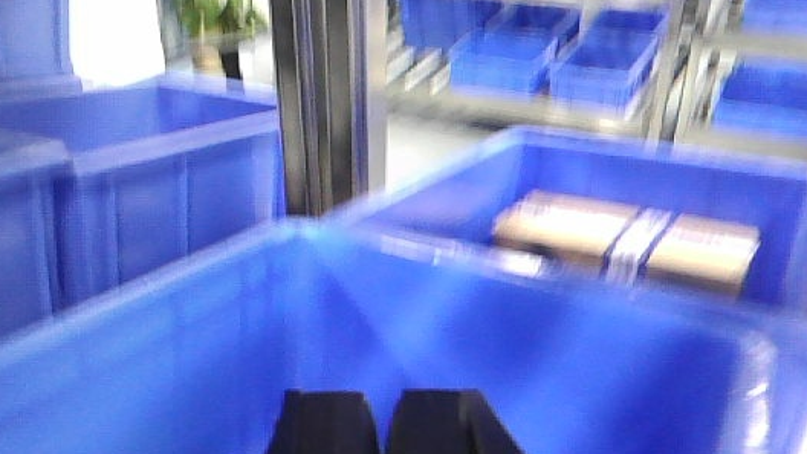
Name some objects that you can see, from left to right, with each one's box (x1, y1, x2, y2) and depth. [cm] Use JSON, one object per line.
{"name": "brown cardboard box", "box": [494, 191, 640, 272], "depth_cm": 83.9}
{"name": "brown cardboard box", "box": [647, 214, 760, 297], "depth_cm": 77.3}

